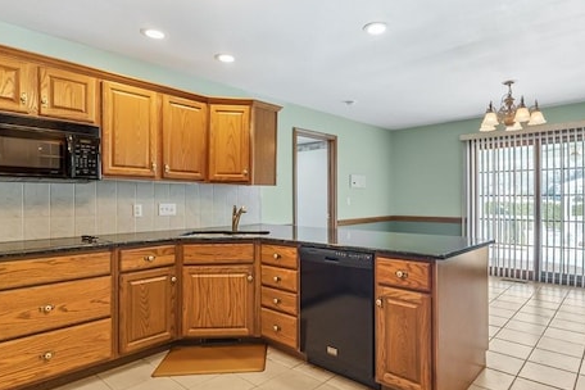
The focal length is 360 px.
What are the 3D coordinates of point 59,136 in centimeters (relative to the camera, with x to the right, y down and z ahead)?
(-154, -39, 251)

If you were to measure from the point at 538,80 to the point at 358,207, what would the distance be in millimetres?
2913

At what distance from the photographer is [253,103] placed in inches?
134

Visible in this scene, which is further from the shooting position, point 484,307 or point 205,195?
point 205,195

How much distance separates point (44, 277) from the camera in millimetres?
2237

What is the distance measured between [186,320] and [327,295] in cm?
118

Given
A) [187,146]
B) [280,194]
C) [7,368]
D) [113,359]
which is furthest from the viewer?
[280,194]

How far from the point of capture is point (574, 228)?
4396mm

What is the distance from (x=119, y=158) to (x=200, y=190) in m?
0.93

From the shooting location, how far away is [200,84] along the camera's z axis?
12.3 feet

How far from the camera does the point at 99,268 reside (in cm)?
245

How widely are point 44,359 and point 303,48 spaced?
279 cm

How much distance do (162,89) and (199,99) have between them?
1.12ft

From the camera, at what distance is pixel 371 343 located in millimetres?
2172

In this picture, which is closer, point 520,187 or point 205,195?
point 205,195

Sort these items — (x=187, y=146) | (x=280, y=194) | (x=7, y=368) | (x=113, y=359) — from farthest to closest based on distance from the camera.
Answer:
(x=280, y=194)
(x=187, y=146)
(x=113, y=359)
(x=7, y=368)

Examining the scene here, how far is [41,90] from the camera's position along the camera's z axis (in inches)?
98.2

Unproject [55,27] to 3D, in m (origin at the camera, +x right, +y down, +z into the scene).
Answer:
(-1.68, -1.19, 2.71)

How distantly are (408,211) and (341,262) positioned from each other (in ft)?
13.5

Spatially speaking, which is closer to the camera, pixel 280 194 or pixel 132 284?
pixel 132 284

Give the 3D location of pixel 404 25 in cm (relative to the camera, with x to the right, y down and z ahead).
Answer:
(80, -120, 251)

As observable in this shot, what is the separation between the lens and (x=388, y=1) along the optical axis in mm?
2225

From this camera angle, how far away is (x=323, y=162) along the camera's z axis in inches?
229
